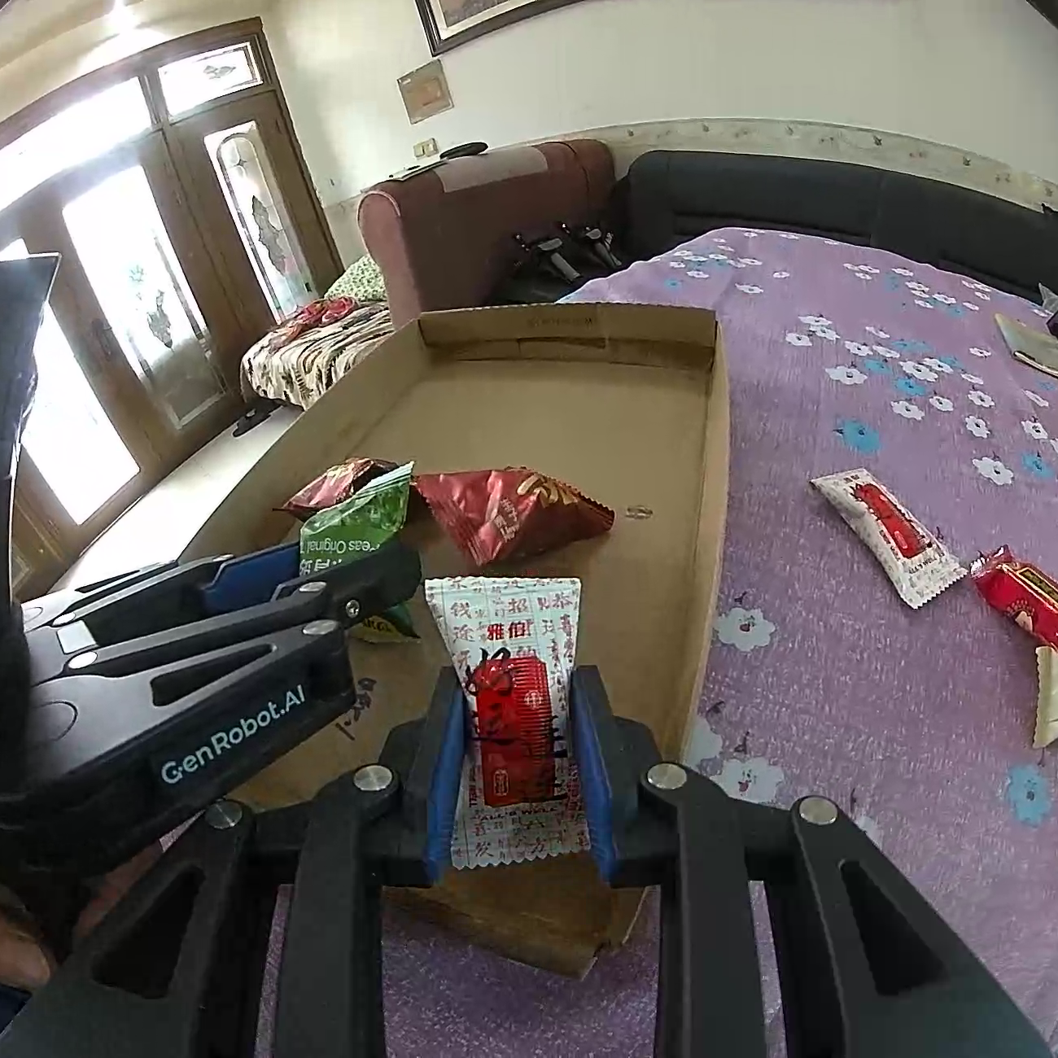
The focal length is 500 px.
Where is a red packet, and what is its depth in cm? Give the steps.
Pixel: (513, 512)
Edges: (511, 468), (517, 558)
Apparent size = √((517 - 511)² + (558 - 468)²) = 90 px
Physical size ≈ 3.1 cm
Depth = focal length · physical size / apparent size = 500 · 3.1 / 90 = 17.2 cm
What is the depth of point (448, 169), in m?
1.033
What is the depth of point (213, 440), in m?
2.447
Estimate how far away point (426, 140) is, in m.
1.819
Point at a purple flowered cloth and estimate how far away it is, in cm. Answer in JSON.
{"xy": [862, 358], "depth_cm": 25.8}
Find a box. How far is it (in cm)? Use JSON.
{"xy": [609, 398], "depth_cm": 26.5}
